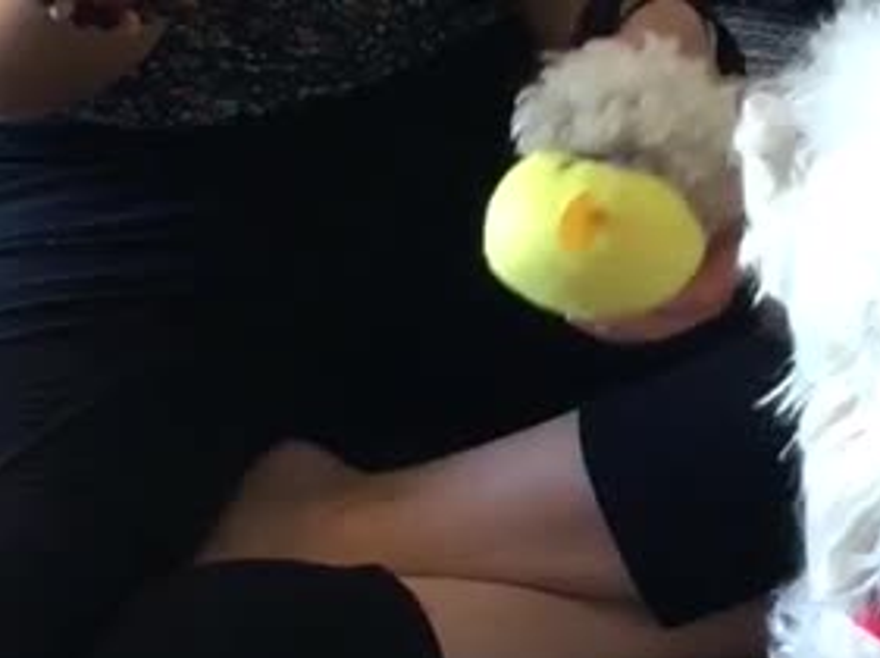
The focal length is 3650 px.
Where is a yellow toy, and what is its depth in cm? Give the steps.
Location: (615, 180)
Edges: (546, 308), (678, 51)
Size in the image = √((678 − 546)² + (308 − 51)²) = 289 px
Actual size ≈ 13.0 cm
Depth = focal length × actual size ÷ size in the image = 3650 × 13.0 ÷ 289 = 164.2 cm
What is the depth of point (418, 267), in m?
1.88
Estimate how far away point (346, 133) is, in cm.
182.4
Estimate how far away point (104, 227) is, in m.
1.78
